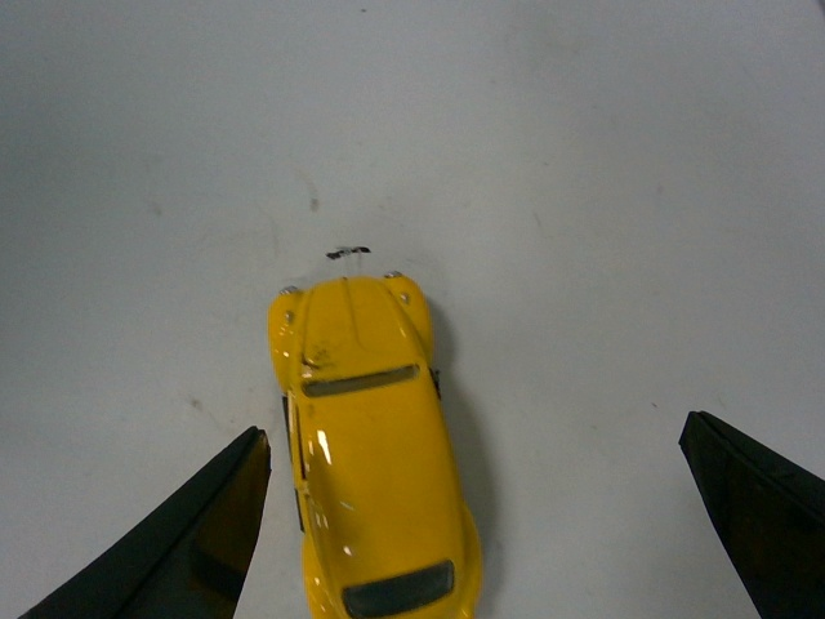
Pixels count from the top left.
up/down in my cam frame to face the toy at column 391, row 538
down
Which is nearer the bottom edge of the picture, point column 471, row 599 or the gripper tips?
point column 471, row 599
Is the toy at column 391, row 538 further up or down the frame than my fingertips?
down
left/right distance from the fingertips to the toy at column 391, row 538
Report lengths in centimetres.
left: 1.3cm
